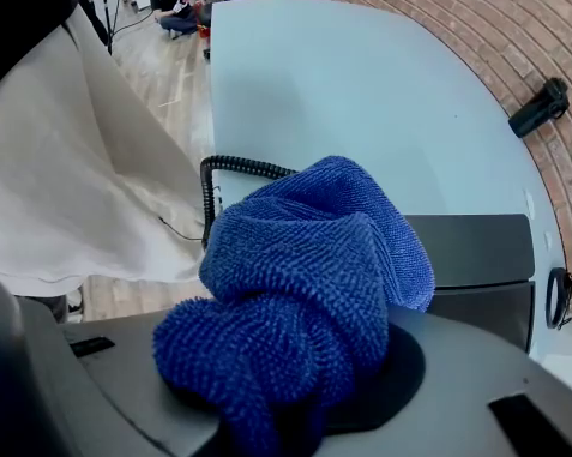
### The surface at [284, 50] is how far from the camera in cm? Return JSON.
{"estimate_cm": 21.9}

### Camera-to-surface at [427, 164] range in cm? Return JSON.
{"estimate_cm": 18.7}

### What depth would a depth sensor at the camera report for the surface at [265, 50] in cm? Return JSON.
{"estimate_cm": 21.7}

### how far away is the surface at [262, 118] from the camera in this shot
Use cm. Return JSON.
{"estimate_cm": 18.7}

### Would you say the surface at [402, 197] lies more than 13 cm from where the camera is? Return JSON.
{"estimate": true}

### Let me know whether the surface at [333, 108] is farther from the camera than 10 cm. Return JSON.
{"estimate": true}

